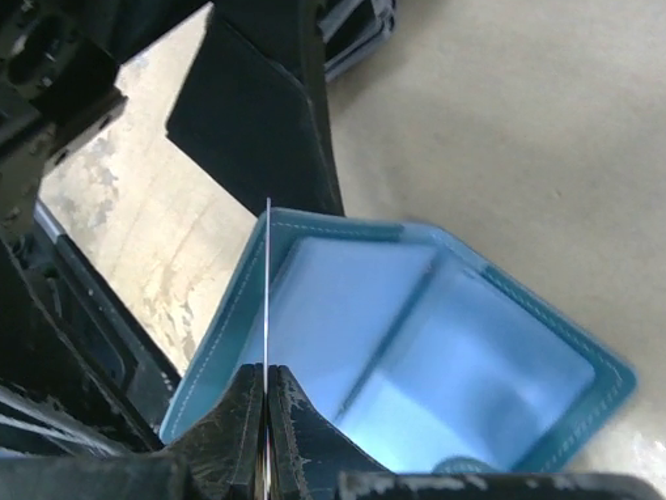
Input: Which lies at the greater depth: the surface at 547,77 or the surface at 194,28?
Output: surface at 194,28
Input: For this image, determine the depth of the surface at 565,173. (in cm) Leave out the unit.
Output: 18.7
Input: Is it the surface at 560,132 or the surface at 157,357 that's closer to the camera?
Output: surface at 560,132
Input: Depth to the surface at 505,87, please. (in cm) Leave out the unit.
Output: 19.8
